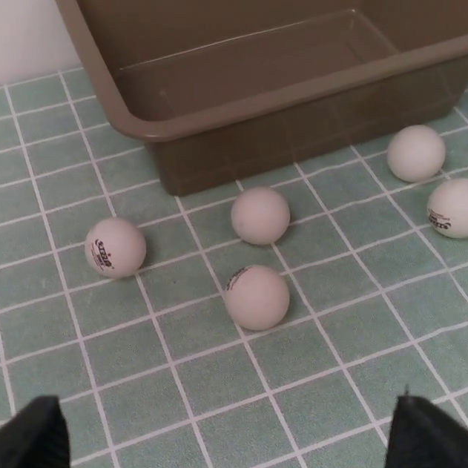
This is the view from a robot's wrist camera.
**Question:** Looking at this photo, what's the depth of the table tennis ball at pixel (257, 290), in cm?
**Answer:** It's about 39 centimeters away.

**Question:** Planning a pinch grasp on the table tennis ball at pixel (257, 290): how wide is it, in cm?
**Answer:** 4 centimeters, roughly.

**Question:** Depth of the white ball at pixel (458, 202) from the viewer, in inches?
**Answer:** Depth: 17 inches.

